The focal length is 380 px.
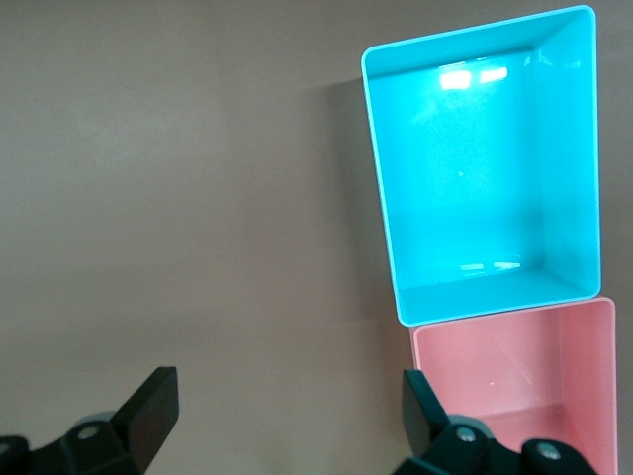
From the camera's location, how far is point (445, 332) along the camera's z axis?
22.28 inches

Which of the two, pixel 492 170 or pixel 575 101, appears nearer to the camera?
pixel 575 101

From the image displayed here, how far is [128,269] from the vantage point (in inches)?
21.97

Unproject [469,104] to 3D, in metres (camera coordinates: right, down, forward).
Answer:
(0.198, -0.177, 0.501)

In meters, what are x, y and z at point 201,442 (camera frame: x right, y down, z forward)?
(-0.190, 0.330, 0.614)

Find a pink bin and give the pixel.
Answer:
(508,320)

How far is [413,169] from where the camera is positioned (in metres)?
0.521

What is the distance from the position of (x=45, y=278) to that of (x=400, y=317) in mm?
516

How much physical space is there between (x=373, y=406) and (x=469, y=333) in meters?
0.185

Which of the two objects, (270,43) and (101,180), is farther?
(101,180)

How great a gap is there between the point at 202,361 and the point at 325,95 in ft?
1.407

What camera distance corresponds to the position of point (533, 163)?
1.690ft

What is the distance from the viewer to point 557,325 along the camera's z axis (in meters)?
0.560

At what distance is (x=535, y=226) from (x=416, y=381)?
486 mm

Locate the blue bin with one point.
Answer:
(388,199)

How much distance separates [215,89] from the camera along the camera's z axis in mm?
504

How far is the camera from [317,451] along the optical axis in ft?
2.008

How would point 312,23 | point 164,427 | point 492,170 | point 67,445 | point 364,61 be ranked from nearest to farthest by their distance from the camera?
point 67,445, point 164,427, point 364,61, point 312,23, point 492,170

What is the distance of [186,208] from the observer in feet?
1.764
